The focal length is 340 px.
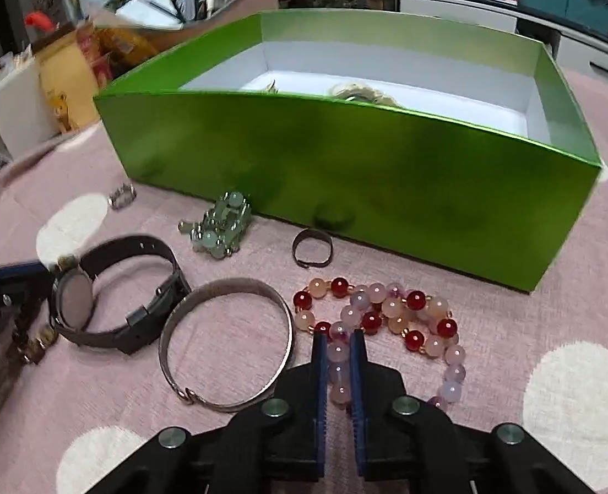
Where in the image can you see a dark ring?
[313, 249]

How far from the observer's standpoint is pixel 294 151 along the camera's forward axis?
0.139 m

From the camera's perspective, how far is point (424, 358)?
122mm

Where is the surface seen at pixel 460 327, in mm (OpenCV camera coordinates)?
(64, 34, 128)

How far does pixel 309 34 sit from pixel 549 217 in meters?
0.286

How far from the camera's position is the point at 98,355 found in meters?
0.139

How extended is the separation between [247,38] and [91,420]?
0.336 m

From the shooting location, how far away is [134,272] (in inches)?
6.75

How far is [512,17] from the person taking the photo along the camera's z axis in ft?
3.658

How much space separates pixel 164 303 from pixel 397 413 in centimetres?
10.8

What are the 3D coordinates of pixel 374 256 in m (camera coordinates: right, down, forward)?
(0.033, 0.005, 0.158)

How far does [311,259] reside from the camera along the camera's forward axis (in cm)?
16.2

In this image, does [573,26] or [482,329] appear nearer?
[482,329]

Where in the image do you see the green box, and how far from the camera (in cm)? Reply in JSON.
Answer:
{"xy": [345, 161], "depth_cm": 13.0}

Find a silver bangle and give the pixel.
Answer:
(229, 343)

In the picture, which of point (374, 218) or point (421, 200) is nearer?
point (421, 200)

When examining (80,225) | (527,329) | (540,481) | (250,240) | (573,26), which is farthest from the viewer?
(573,26)

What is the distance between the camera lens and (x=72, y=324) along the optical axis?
13.6cm

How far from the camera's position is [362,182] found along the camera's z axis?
13.4cm

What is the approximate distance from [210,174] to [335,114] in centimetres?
9.0
